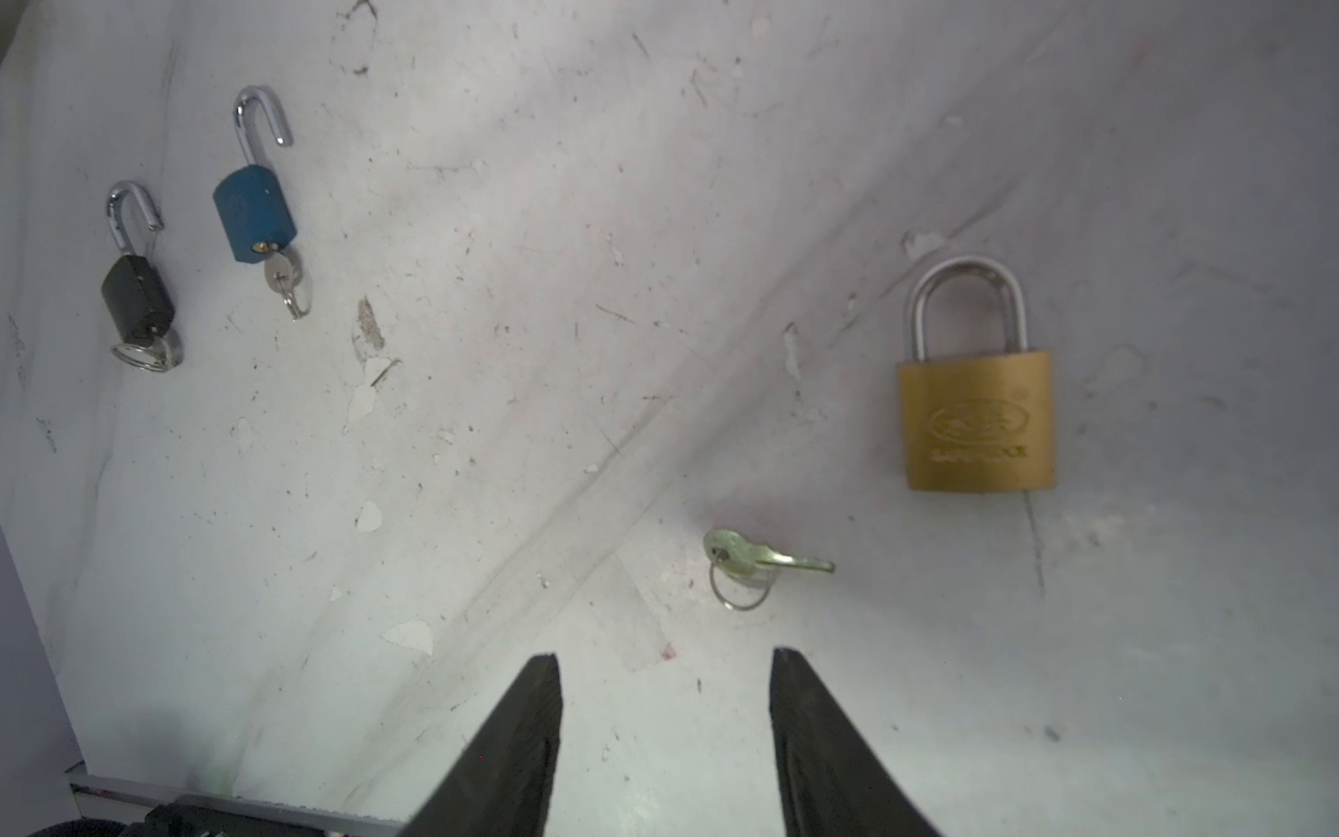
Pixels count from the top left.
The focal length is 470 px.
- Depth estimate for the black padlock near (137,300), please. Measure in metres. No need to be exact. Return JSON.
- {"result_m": 0.21}
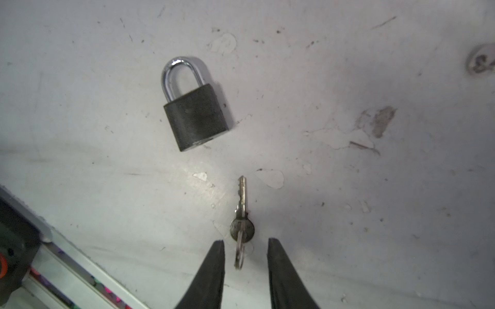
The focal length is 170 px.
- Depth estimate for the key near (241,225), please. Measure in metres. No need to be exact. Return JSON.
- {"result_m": 0.11}
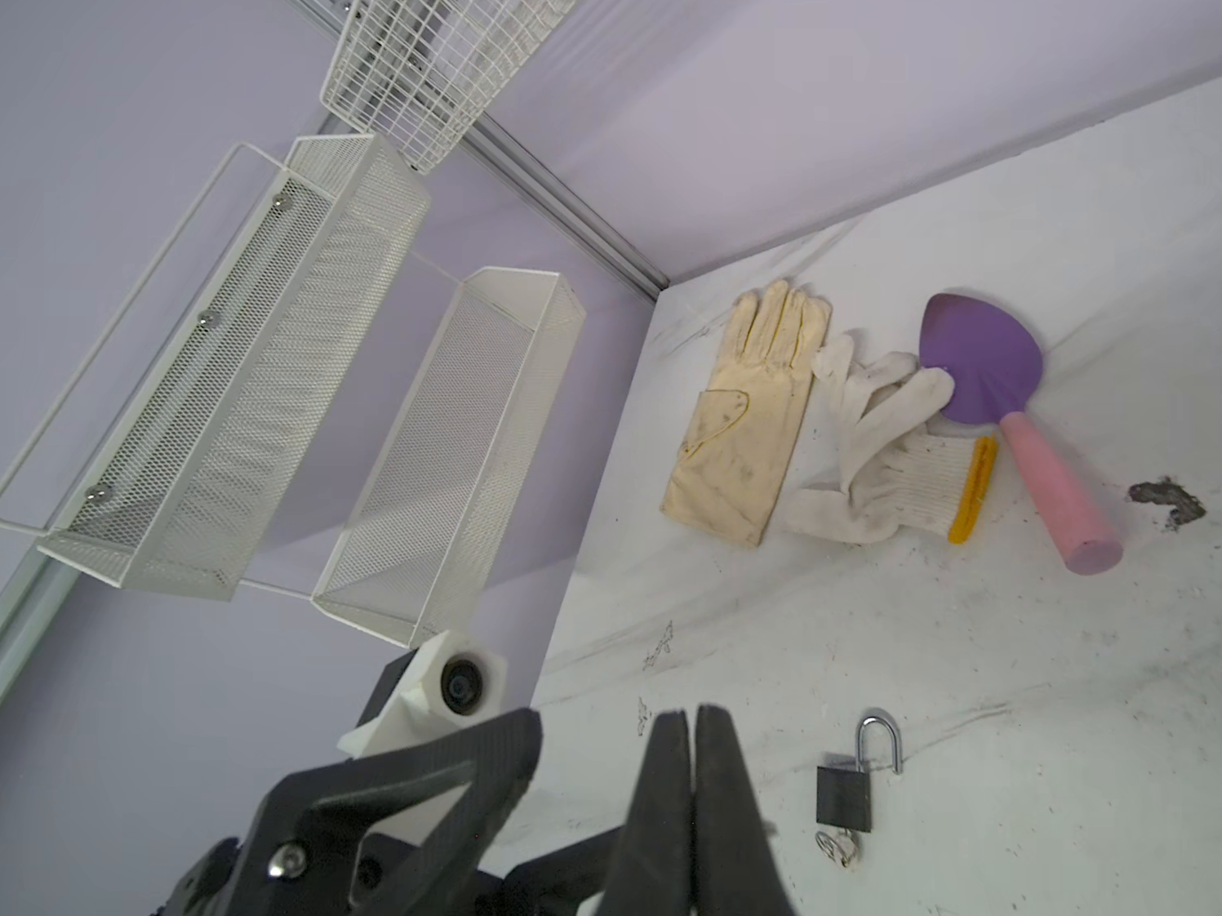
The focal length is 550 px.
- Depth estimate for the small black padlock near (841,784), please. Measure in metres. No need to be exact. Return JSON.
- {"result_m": 0.33}
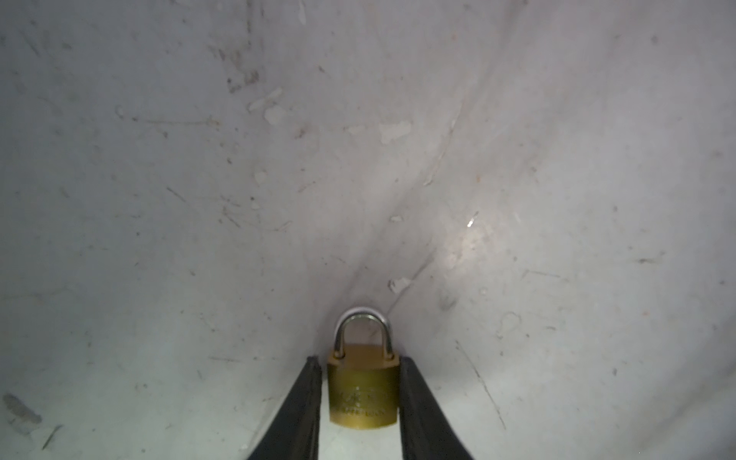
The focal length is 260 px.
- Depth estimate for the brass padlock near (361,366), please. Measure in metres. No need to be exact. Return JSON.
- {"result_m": 0.09}
